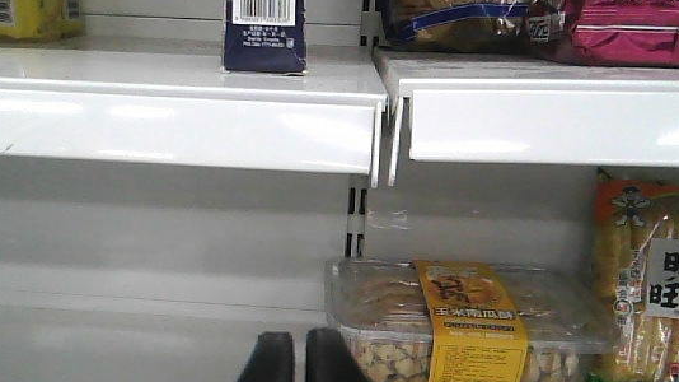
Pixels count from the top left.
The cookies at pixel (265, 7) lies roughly 23 centimeters from the fingertips.
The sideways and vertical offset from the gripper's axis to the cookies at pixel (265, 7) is 1 centimeter left and 6 centimeters up.
